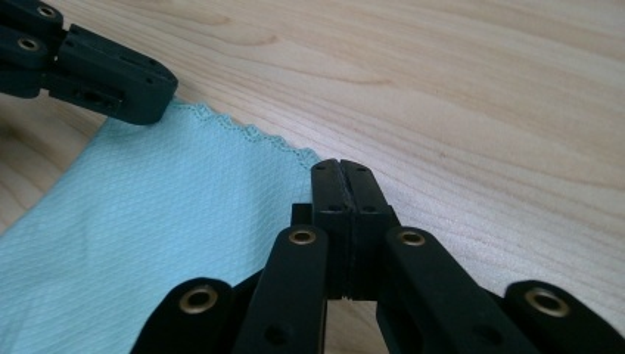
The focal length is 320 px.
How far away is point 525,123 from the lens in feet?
0.43

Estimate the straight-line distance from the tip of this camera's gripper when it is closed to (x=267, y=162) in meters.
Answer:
0.03

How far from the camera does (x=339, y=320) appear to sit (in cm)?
10.8

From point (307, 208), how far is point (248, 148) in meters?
0.05

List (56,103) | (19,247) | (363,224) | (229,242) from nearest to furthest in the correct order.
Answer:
(363,224), (229,242), (19,247), (56,103)

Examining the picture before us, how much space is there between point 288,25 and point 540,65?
0.12 meters

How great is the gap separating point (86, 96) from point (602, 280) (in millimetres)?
193

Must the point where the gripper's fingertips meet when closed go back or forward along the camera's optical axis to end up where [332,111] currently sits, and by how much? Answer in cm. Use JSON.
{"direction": "forward", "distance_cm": 3.2}

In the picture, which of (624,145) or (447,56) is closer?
(624,145)

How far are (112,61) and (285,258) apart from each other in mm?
108

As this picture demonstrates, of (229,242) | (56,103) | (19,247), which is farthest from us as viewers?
(56,103)

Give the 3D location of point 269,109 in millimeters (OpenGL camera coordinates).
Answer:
(-20, 31, -149)

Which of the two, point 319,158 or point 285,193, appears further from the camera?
point 319,158

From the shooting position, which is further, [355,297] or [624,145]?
[624,145]

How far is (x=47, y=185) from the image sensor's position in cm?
14.5

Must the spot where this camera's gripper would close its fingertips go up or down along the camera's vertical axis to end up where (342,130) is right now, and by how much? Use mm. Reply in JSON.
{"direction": "up", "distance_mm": 27}

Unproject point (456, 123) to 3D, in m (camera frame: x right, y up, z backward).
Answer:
(0.061, 0.023, -0.135)

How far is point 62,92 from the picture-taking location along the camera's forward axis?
0.382 feet

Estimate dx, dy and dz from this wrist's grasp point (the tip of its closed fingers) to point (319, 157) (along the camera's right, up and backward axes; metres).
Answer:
(-0.006, 0.015, -0.019)

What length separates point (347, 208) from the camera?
0.08 m

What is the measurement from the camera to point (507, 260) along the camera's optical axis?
4.32 inches

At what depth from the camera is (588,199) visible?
0.12 metres

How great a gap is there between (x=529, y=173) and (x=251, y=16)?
157 millimetres

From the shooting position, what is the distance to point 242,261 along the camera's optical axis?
9.9 centimetres

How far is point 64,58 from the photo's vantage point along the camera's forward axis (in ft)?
0.37

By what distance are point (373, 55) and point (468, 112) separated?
52 mm

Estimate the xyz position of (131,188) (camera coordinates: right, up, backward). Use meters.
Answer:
(-0.068, -0.004, -0.121)
